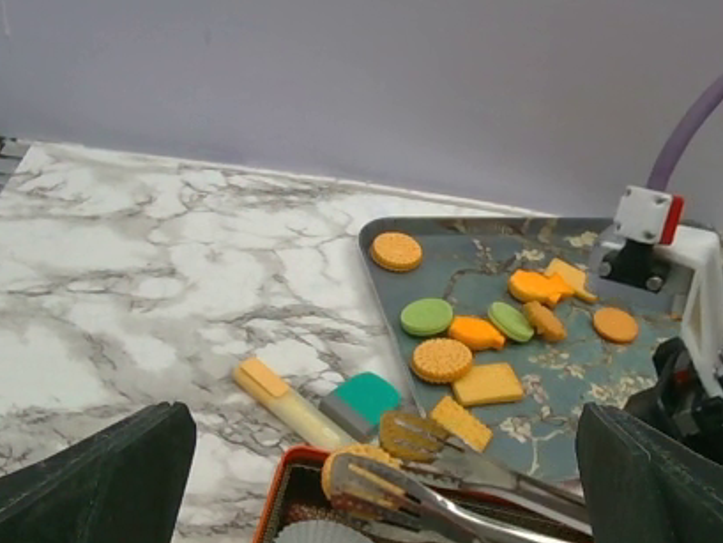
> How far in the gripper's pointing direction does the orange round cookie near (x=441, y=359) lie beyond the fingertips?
About 257 mm.
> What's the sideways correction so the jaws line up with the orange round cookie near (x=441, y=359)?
28 mm to the right, more or less.
